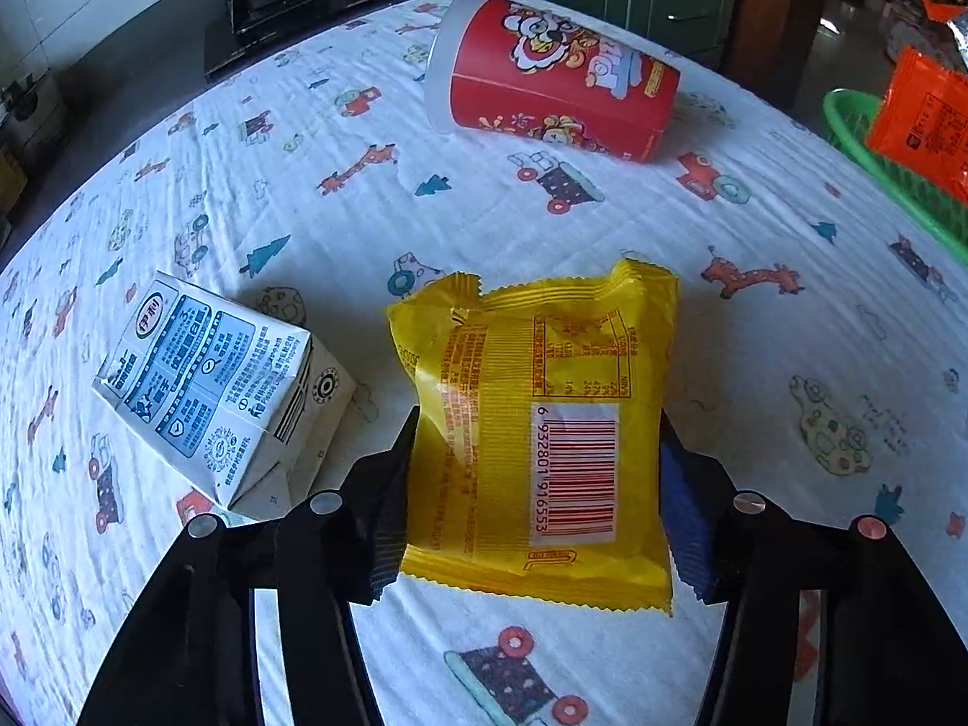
Question: Sweeping upward from the bottom border of the picture, would the red paper cup seen at (557, 78) be reached before the yellow snack packet seen at (536, 416)?
Answer: No.

Question: To move the white milk carton seen at (210, 386) farther from the frame's centre, would a left or right pan of the camera help?
Answer: Right.

Question: Which way, left or right, should you tell someone standing in front of the camera and facing it to turn so the white milk carton seen at (210, 386) is straight ahead?
Answer: Right.

